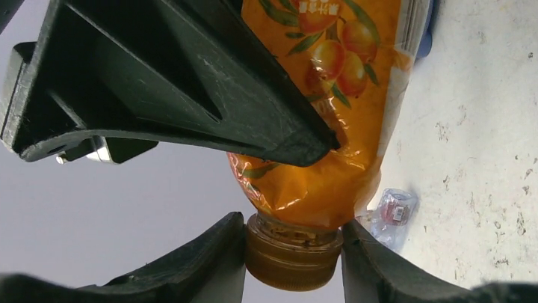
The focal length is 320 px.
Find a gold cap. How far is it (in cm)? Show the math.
Position in the image: (293, 252)
Edge pixels: (246, 246), (335, 265)
Size in the image = sqrt((335 - 246)^2 + (265 - 246)^2) = 91 px
Physical size: about 3.4 cm
Distance = focal length * physical size / size in the image = 320 * 3.4 / 91 = 12.0 cm
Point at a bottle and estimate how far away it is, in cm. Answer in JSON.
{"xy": [341, 43], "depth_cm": 9.1}
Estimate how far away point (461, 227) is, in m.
0.410
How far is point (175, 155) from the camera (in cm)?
72.9
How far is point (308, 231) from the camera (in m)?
0.113
